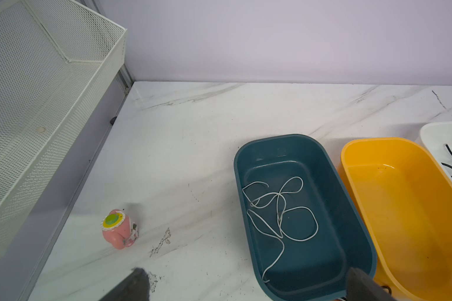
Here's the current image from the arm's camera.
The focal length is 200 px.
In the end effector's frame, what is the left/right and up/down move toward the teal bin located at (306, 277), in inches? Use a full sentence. The in-plane displacement from the gripper axis to the teal bin located at (306, 277) amounts to 3.5 inches right and 7.2 inches down.
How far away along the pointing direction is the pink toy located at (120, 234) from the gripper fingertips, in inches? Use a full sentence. The approach-axis offset between the TCP and the pink toy located at (120, 234) is 6.3 inches.
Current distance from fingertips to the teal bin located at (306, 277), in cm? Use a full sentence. The distance from the fingertips to the teal bin located at (306, 277) is 24.4 centimeters.
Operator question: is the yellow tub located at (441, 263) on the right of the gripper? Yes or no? Yes
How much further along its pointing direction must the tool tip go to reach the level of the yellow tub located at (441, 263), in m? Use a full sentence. Along the gripper's pointing direction, the yellow tub located at (441, 263) lies ahead of the fingertips by 0.151 meters.
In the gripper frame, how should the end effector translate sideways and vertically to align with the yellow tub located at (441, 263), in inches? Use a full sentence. In the tool frame, pointing the fingers straight at the yellow tub located at (441, 263) calls for a shift of 12.0 inches right and 7.0 inches down.
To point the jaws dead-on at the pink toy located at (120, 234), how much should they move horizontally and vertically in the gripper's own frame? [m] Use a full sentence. The in-plane displacement from the gripper axis to the pink toy located at (120, 234) amounts to 0.185 meters left and 0.122 meters down.
